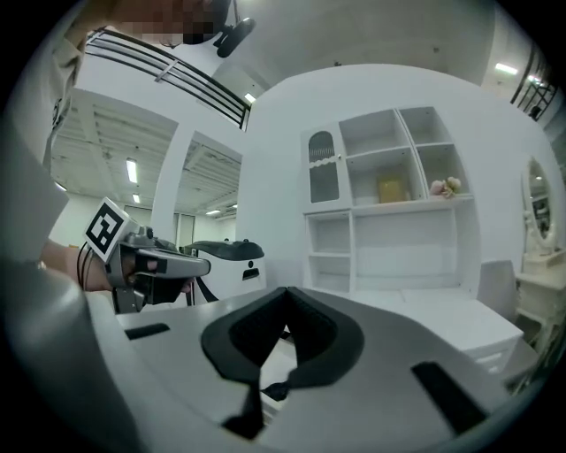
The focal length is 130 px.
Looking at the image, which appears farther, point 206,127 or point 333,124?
point 206,127

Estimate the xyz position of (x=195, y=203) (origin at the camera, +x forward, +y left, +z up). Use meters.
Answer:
(5.152, 3.935, 0.858)

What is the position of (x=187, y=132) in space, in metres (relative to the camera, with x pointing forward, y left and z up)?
(1.191, 1.168, 1.087)

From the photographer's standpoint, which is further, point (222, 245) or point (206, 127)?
point (206, 127)

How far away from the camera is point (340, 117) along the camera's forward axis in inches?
38.56

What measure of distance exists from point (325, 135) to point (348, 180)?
1.230ft

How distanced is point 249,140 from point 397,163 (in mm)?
1985

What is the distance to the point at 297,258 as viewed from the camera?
1.128 m

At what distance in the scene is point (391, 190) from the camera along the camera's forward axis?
0.681 m

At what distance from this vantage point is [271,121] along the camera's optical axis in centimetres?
158.7

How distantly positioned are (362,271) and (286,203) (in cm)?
85.4

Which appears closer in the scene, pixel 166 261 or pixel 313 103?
pixel 166 261

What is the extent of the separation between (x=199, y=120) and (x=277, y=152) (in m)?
1.139

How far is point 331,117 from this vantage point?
1.040 metres

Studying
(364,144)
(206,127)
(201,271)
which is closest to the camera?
(201,271)

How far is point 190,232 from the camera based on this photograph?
6.893 m

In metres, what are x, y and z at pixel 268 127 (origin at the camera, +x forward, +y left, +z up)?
(1.615, 0.235, 1.328)

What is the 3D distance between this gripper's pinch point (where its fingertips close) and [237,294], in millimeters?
882

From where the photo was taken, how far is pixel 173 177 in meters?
1.143

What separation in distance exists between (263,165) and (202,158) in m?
1.647

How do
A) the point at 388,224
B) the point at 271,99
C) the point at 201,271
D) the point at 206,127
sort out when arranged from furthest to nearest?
the point at 271,99, the point at 206,127, the point at 388,224, the point at 201,271

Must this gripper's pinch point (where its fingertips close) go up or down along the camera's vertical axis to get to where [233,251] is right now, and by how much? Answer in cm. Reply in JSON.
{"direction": "down", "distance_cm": 13.8}

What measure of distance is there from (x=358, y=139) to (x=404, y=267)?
3.218 feet

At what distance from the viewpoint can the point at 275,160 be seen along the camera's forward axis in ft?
4.680

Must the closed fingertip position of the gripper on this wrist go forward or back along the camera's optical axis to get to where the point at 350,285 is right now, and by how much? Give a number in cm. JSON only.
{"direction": "forward", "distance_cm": 53.1}

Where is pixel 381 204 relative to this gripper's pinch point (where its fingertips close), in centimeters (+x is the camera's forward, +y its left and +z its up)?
(47.9, -49.1, 14.8)

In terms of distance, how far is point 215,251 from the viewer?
833mm
